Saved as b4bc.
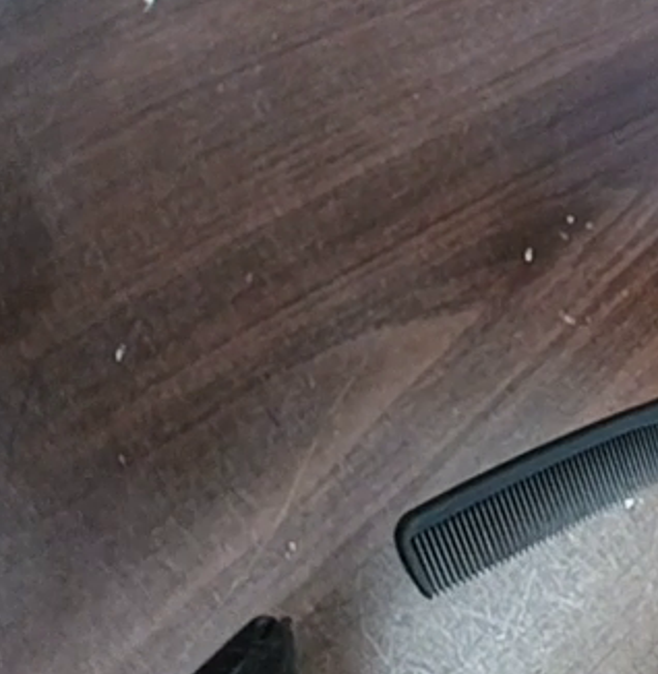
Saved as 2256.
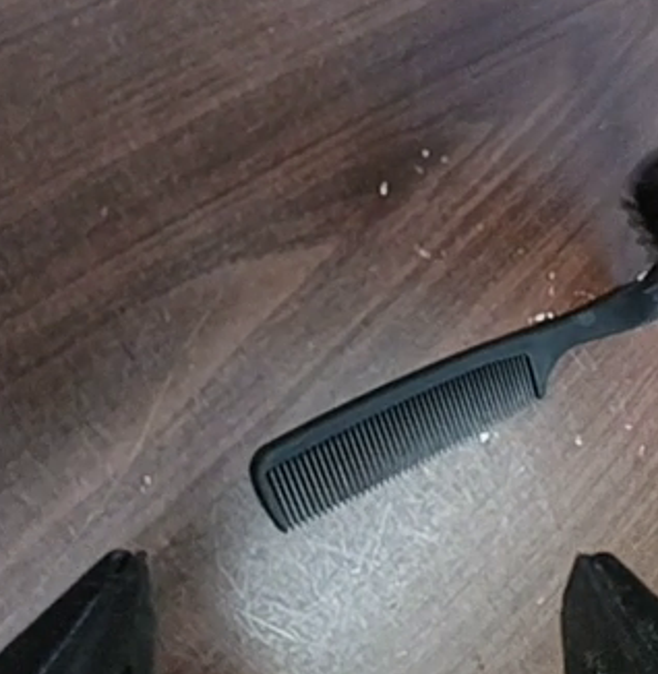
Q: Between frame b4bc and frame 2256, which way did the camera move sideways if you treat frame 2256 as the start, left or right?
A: left
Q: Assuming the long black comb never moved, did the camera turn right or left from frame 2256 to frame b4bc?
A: left
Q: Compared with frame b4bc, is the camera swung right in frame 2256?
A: yes
